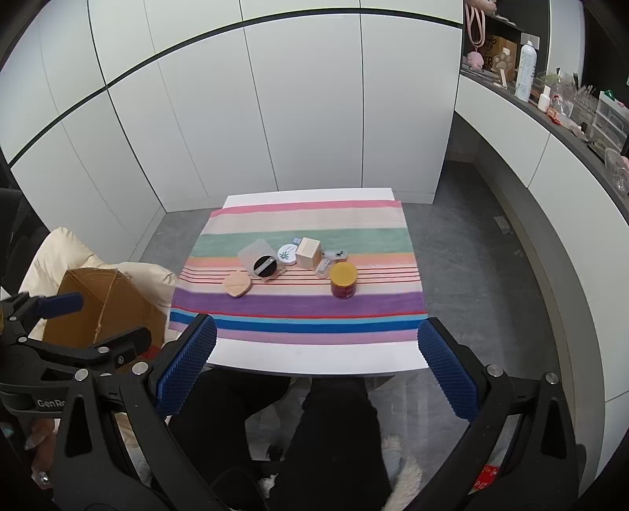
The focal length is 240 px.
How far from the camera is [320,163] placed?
1179 mm

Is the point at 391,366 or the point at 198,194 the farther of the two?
the point at 198,194

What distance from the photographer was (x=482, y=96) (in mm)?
592

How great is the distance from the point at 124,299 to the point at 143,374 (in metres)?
0.482

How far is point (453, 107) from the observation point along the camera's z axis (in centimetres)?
84.1

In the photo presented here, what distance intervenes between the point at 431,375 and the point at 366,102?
115.2 centimetres

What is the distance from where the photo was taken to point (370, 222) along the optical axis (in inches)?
25.18

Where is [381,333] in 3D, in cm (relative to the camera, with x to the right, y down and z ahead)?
(13.1, 16.8, 44.8)

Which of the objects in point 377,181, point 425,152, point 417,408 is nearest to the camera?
point 417,408

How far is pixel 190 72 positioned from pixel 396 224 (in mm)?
1101

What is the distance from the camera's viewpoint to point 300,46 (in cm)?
72.0

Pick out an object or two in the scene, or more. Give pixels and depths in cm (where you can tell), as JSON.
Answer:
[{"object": "open cardboard box", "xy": [102, 315]}, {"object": "beige box", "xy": [309, 252], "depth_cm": 53.0}, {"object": "striped cloth", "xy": [299, 311], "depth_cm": 49.7}, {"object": "black round compact", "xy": [264, 266], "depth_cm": 52.6}, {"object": "cluttered counter", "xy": [550, 102]}, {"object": "peach puff", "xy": [237, 285], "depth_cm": 53.5}]

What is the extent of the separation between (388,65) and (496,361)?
130.5 centimetres

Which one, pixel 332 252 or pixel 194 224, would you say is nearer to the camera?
pixel 332 252

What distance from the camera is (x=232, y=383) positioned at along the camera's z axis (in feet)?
1.389

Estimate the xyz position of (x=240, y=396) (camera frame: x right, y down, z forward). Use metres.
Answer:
(-0.154, 0.304, 0.413)

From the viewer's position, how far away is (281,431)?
2.275 ft

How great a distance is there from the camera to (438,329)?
0.093m
